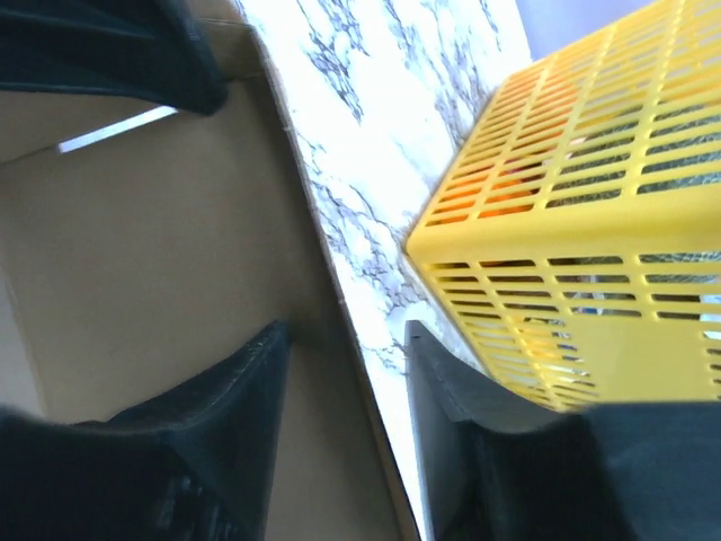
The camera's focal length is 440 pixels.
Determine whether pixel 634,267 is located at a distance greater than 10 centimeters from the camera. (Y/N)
Y

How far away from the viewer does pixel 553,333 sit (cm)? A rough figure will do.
32

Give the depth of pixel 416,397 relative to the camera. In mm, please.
130

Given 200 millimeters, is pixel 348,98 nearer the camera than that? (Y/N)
N

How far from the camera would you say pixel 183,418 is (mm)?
73

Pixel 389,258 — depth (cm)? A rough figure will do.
34

